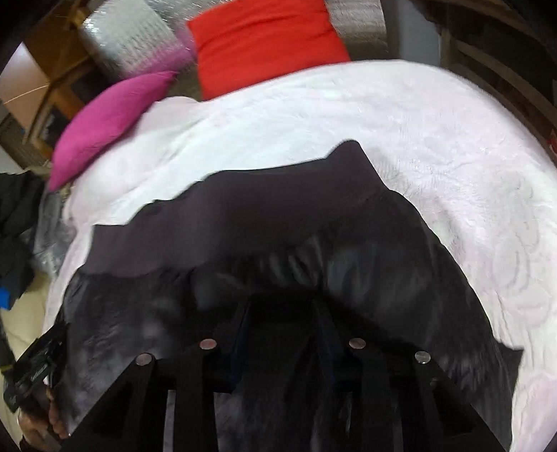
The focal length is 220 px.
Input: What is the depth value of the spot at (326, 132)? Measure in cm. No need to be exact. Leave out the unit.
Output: 22
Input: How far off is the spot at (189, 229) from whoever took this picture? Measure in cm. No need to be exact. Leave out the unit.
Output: 17
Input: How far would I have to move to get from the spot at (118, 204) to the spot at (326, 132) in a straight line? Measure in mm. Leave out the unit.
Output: 437
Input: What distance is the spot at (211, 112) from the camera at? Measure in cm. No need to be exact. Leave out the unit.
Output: 38
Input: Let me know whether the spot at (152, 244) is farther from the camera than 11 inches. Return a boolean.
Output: False
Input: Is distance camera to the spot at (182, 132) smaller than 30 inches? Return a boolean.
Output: True
